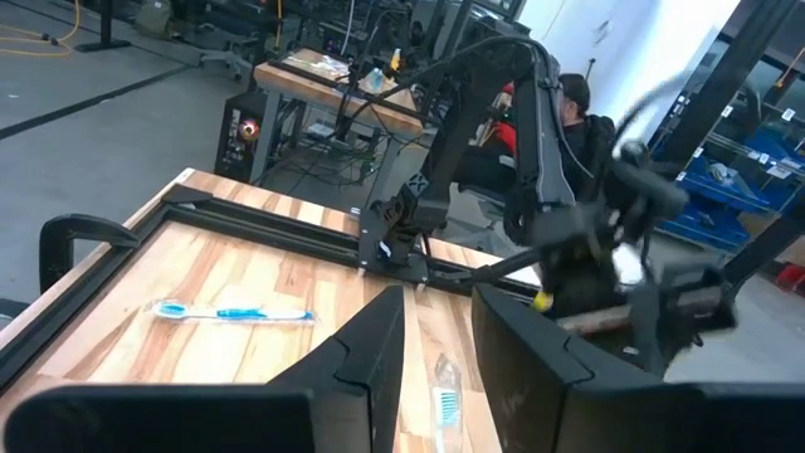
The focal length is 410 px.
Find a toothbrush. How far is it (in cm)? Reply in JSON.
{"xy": [169, 308], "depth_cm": 47.6}
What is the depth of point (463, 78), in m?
0.56
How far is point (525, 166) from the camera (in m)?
0.45
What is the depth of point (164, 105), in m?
3.16
